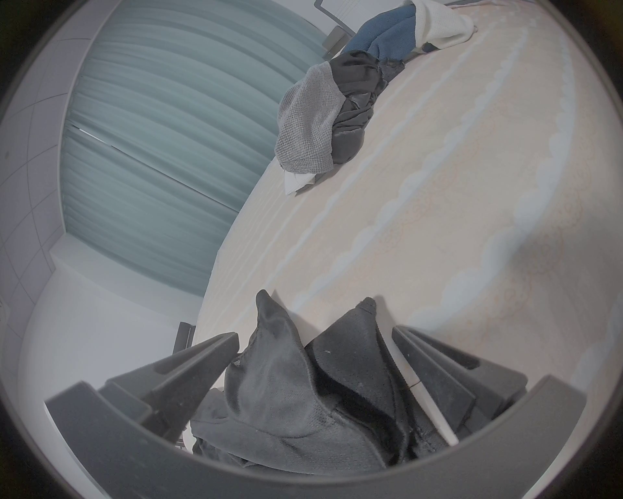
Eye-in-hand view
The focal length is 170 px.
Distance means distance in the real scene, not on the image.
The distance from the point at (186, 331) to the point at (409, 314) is 2.58 m.
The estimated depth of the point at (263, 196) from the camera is 0.60 m.
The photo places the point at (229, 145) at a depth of 1.16 m.
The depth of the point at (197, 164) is 1.18 m.
